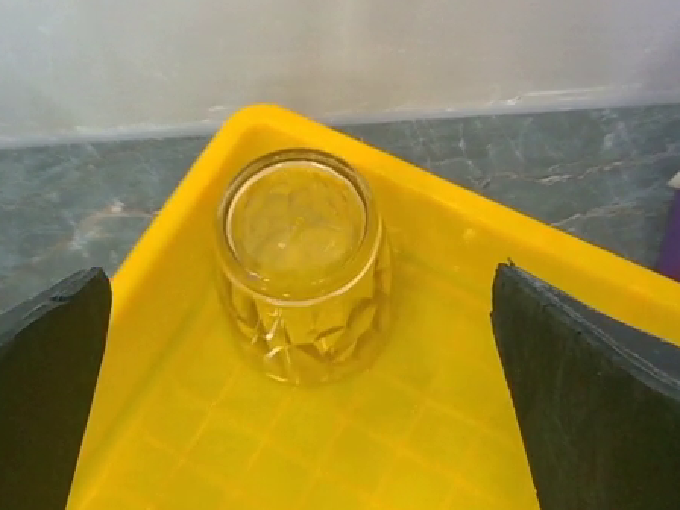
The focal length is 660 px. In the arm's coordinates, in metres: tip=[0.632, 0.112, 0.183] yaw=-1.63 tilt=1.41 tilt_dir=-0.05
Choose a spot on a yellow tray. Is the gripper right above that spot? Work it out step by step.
Yellow tray: pixel (248, 471)
Spot straight below the gripper: (320, 429)
Gap right in the picture ≈ -0.031 m
Gap up in the picture ≈ -0.017 m
Picture right, in the arm's axes = (cos(yaw), sin(yaw)) = (cos(-1.63), sin(-1.63)) = (-0.059, -0.998)
Picture up, in the arm's axes = (-sin(yaw), cos(yaw)) = (0.998, -0.059)
Move = gap right · picture right + gap up · picture up = -0.031 · (-0.059, -0.998) + (-0.017) · (0.998, -0.059) = (-0.015, 0.032) m
Target = tip + move = (0.632, 0.112) + (-0.015, 0.032) = (0.617, 0.144) m
Distance to move = √((-0.015)² + 0.032²) = 0.035 m
Lined up (within 0.02 m)? 0.035 ≥ 0.02, so no
